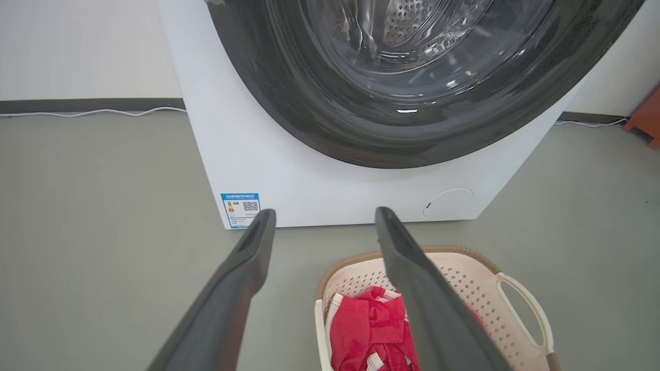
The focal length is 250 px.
line length the basket at <479, 278> to the surface at <384, 86>: 32.8cm
the surface at <153, 111> depth from viewpoint: 83.1cm
camera range to the basket at <479, 278>: 39.3cm
closest to lens, the surface at <226, 145> or the surface at <51, 195>: the surface at <226, 145>
range to the surface at <268, 197>: 44.9cm
